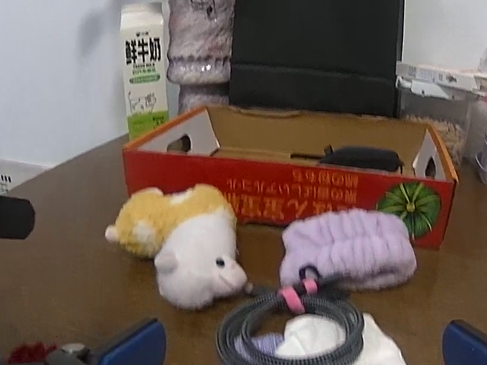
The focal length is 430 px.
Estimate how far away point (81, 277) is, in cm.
32.3
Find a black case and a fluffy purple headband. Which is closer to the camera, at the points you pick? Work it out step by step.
Black case: at (365, 157), depth ~ 40.0 cm
Fluffy purple headband: at (347, 246), depth ~ 30.8 cm
Depths: 30.8 < 40.0
Answer: fluffy purple headband
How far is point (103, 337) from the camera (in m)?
0.26
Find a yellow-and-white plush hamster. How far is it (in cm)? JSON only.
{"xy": [185, 242], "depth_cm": 29.2}
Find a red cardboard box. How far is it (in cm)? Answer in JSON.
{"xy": [286, 195], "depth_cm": 39.0}
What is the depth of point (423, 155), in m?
0.55
